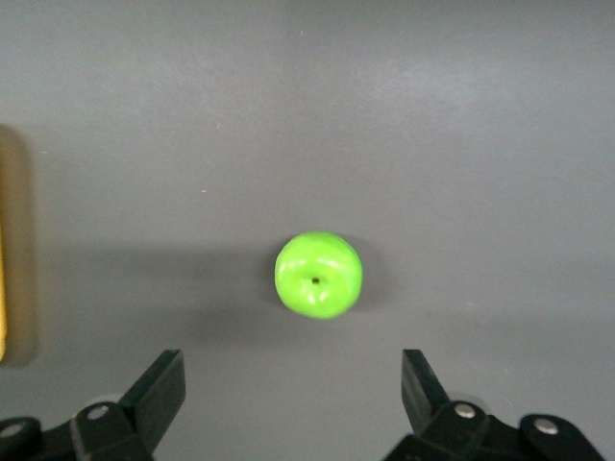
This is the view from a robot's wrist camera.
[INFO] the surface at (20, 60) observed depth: 35cm
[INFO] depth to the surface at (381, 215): 36cm
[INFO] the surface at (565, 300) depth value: 37cm
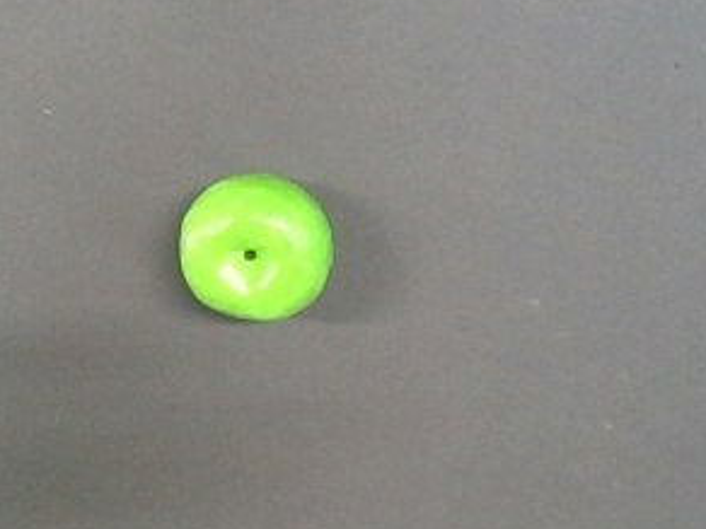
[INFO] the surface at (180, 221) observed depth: 52cm
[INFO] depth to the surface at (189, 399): 54cm
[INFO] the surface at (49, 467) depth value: 55cm
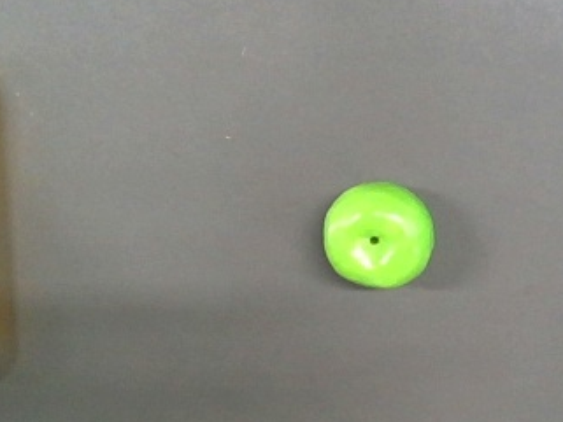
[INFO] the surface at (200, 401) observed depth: 57cm
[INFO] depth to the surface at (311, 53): 51cm
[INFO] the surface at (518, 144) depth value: 49cm
